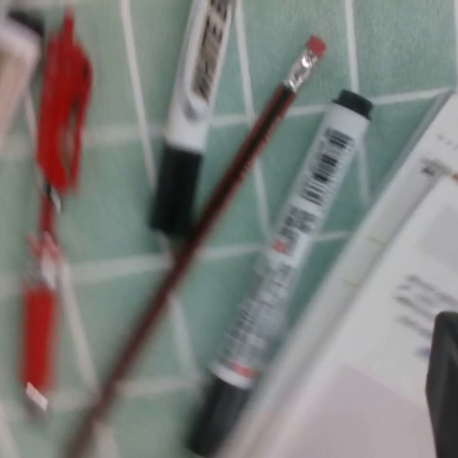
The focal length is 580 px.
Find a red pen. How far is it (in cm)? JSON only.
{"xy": [67, 90], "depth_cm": 19.5}
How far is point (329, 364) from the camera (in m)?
0.210
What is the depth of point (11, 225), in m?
0.209
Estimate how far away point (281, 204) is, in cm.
21.0
